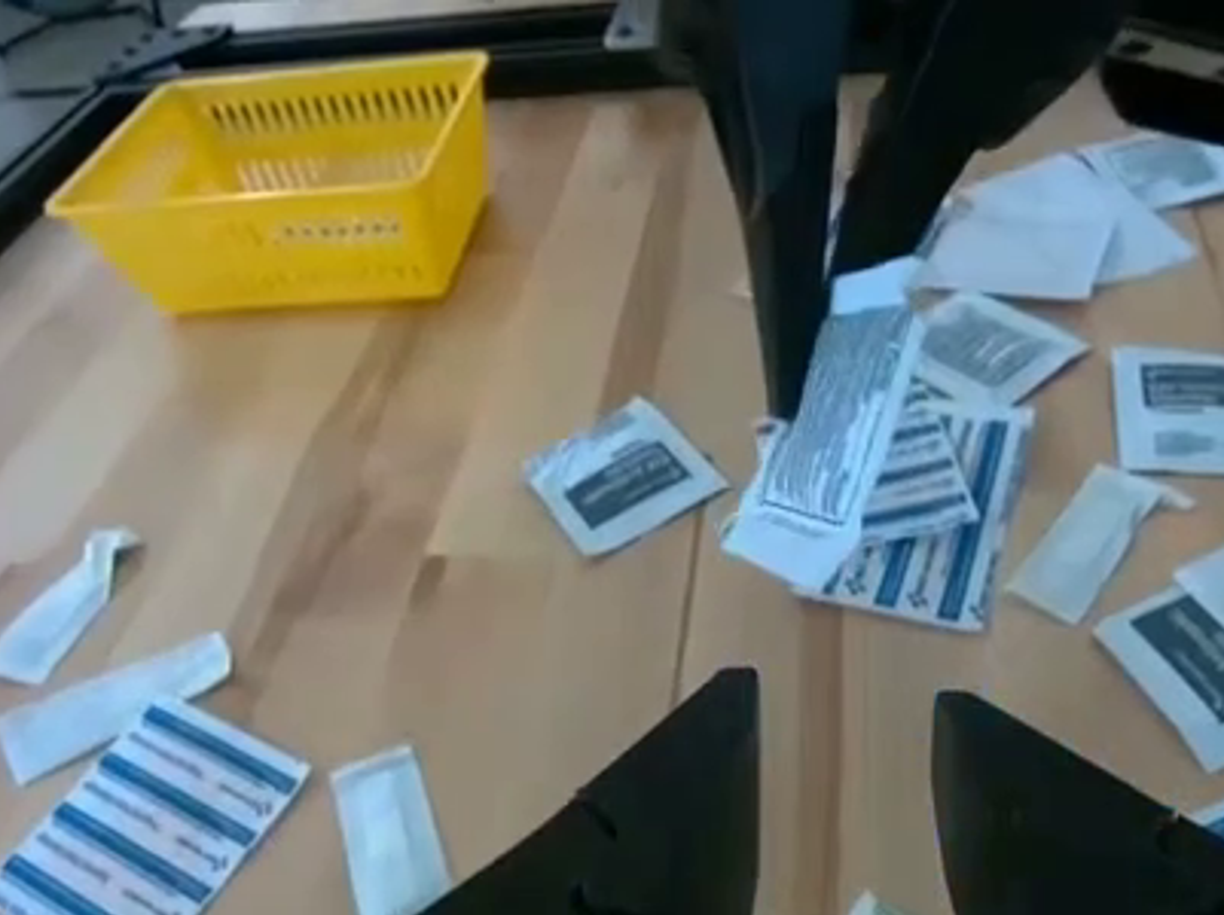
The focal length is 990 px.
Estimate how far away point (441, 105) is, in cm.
43.9
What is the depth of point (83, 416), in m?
0.374
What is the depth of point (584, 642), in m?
0.279
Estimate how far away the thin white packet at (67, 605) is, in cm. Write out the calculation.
Physical size ≈ 5.7 cm
Edge pixels: (5, 678), (130, 532)
Size in the image = sqrt((130 - 5)^2 + (678 - 532)^2) = 192 px
Depth = focal length * physical size / size in the image = 990 * 5.7 / 192 = 29.4 cm
